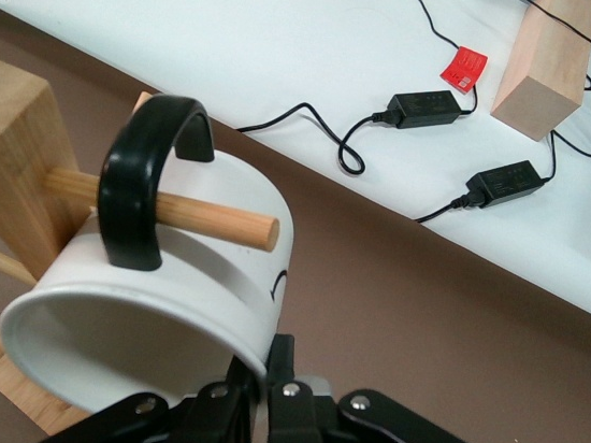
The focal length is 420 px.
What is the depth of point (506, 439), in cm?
43.0
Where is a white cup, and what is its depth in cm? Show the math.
Location: (103, 332)
Endpoints: (78, 406), (276, 190)
Apparent size = sqrt((276 - 78)^2 + (406 - 190)^2) = 293 px
Real size: about 11.7 cm
Distance from the camera = focal length * real size / apparent size = 420 * 11.7 / 293 = 16.8 cm
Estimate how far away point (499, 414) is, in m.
0.441
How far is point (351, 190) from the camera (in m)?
0.535
